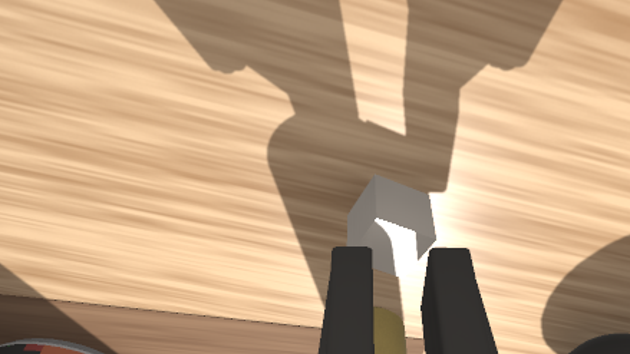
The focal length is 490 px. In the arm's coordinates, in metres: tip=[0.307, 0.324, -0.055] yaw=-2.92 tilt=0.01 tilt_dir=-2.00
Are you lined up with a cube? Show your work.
Cube: pixel (392, 225)
Going straight down, the gripper lands at: (396, 262)
Gap right in the image ≈ -0.001 m
Gap up in the image ≈ 0.014 m
Image right, in the arm's axes = (cos(yaw), sin(yaw)) = (cos(-2.92), sin(-2.92)) = (-0.976, -0.220)
Image up, in the arm's axes = (-sin(yaw), cos(yaw)) = (0.220, -0.976)
Move = gap right × image right + gap up × image up = -0.001 × (-0.976, -0.220) + 0.014 × (0.220, -0.976) = (0.004, -0.013) m
Goal = tip + move = (0.307, 0.324) + (0.004, -0.013) = (0.311, 0.311) m
Length of the move = √(0.004² + (-0.013)²) = 0.014 m
Lined up (within 0.02 m)? 0.014 < 0.02, so yes
